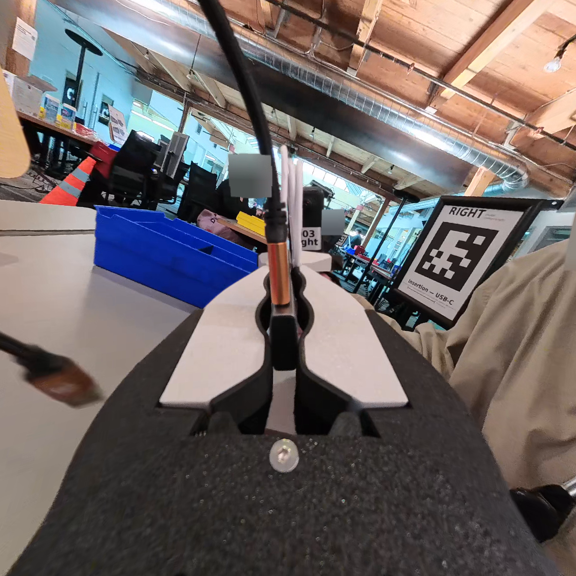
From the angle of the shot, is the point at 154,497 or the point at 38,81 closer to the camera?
the point at 154,497

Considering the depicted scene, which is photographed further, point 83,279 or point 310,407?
point 83,279

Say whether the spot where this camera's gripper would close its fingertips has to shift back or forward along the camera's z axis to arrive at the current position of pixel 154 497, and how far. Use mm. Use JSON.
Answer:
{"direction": "back", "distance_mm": 100}

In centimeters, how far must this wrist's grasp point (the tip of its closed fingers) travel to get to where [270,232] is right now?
5.7

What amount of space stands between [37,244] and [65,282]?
0.462 feet

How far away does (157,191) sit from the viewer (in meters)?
2.984

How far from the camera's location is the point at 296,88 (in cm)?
359.3

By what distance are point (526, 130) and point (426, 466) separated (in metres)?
4.961

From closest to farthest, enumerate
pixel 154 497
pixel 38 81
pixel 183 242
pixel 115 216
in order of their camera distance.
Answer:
pixel 154 497, pixel 115 216, pixel 183 242, pixel 38 81

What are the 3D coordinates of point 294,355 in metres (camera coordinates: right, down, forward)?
(0.002, 0.025, 0.091)

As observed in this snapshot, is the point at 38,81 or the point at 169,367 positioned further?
the point at 38,81

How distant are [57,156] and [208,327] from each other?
5732 millimetres

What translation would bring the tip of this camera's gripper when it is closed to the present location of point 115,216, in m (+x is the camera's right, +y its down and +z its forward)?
(-0.277, -0.106, 0.246)

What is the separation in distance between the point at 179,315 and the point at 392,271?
4831 millimetres

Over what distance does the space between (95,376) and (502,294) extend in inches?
18.78

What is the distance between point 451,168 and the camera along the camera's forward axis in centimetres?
379.5

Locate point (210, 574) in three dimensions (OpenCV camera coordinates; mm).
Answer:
(-12, 43, 36)

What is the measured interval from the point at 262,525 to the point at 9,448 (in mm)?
224

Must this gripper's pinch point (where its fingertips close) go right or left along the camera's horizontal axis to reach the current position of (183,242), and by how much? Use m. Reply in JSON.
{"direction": "left", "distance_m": 0.258}

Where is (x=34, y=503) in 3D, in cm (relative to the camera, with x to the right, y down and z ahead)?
(-14.9, 12.6, 14.2)

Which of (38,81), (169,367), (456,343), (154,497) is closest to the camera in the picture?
(154,497)

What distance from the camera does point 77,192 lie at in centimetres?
166.6

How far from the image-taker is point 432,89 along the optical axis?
330.4 centimetres

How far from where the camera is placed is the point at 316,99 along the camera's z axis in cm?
360.0

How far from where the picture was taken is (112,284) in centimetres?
39.4

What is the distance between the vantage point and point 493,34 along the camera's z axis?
2.286 metres

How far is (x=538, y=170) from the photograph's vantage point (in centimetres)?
338.5
